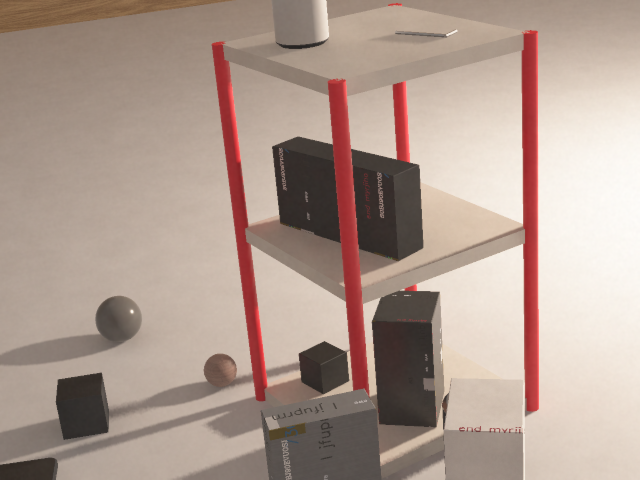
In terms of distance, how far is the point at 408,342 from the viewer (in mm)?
1116

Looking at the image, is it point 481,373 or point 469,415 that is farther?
point 481,373

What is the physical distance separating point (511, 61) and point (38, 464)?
172.5 centimetres

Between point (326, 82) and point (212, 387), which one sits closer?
point (326, 82)

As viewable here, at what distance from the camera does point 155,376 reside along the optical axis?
1333mm

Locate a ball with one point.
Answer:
(118, 318)

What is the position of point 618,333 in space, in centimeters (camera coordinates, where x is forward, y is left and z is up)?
(133.5, -37.0, -11.6)

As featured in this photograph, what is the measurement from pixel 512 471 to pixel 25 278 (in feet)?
3.173

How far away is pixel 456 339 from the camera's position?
4.446ft

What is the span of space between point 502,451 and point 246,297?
1.333 ft

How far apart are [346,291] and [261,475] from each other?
9.77 inches

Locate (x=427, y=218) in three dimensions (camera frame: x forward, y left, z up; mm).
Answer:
(1157, -115, 23)

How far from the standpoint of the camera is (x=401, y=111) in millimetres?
1244

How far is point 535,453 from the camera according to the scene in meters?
1.121

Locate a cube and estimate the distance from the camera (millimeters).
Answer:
(82,406), 1206 millimeters

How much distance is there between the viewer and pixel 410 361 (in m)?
1.125

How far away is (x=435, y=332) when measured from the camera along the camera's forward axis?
1.131 meters

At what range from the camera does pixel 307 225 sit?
1.143 m

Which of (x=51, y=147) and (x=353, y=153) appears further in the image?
(x=51, y=147)
